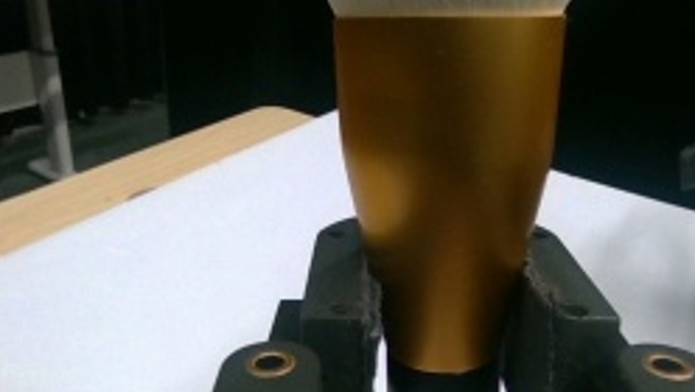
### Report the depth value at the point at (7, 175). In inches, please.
75.2 in

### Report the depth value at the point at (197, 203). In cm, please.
45.3 cm

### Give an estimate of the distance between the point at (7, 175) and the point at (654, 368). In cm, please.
213.6 cm

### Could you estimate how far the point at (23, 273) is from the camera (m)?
0.359 m

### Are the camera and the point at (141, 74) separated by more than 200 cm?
yes

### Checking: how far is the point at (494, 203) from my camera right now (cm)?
7.9 cm

